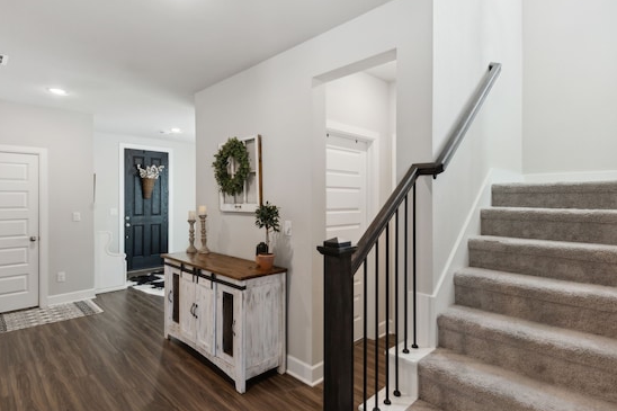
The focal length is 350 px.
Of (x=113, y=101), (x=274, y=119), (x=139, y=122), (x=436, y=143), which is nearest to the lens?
(x=436, y=143)

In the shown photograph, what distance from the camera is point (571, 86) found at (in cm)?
335

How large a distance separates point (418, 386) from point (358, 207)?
82.8 inches

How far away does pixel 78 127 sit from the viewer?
474 centimetres

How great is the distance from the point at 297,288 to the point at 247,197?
102 cm

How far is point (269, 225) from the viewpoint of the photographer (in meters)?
2.82

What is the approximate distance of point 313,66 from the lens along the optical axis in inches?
105

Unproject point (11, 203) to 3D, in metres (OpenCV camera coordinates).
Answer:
(-3.74, -0.03, 4.21)

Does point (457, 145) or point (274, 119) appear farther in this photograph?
point (274, 119)

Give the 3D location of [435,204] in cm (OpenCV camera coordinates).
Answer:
(70, -1, 196)

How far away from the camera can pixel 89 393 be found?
2458 mm

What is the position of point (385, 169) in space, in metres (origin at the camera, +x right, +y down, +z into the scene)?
(0.84, -0.39, 3.84)

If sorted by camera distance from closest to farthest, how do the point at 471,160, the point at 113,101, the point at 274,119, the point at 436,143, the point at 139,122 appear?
the point at 436,143 → the point at 471,160 → the point at 274,119 → the point at 113,101 → the point at 139,122

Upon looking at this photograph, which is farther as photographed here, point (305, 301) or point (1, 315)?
point (1, 315)

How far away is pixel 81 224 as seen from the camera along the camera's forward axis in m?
4.77

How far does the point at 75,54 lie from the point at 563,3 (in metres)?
4.45

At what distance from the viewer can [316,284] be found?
273 cm

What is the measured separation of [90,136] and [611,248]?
5.68 metres

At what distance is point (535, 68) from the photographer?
3520 millimetres

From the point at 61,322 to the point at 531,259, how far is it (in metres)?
4.64

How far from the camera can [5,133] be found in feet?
13.7

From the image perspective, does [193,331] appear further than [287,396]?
Yes

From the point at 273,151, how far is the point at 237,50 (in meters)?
0.88
